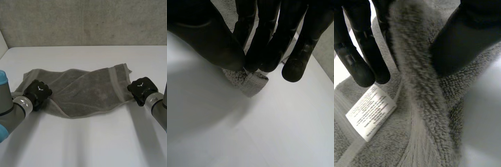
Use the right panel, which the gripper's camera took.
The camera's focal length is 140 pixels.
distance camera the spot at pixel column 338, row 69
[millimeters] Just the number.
465

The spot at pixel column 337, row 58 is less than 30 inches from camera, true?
yes

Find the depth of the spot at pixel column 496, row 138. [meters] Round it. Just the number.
0.13

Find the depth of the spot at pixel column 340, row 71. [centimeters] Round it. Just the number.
44

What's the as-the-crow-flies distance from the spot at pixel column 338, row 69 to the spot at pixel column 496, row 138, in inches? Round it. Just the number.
19

